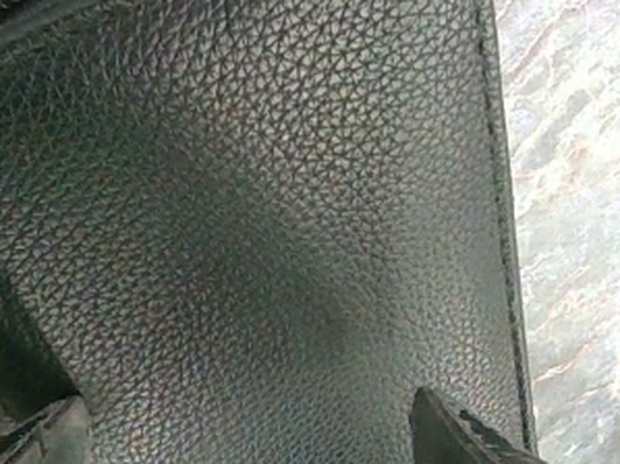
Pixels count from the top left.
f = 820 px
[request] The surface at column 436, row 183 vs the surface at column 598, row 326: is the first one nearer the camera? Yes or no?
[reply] yes
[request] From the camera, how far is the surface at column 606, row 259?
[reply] 281 mm
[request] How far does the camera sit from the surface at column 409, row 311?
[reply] 159 mm
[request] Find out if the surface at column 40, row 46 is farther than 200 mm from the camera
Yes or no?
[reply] no
